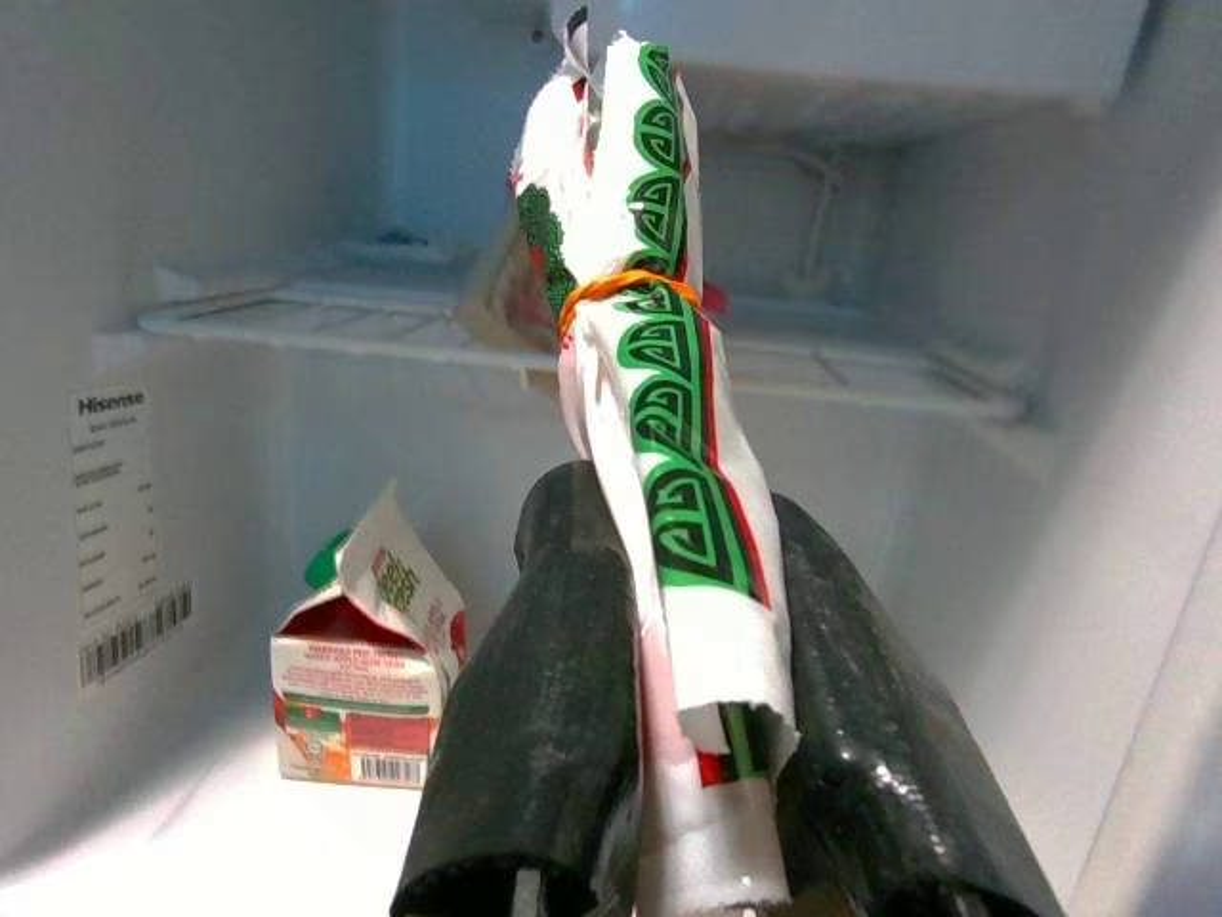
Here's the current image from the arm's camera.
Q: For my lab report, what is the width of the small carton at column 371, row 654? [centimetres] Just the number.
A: 7.2
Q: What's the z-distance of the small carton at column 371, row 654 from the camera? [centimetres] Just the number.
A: 29.8
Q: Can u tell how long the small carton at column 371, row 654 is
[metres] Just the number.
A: 0.112
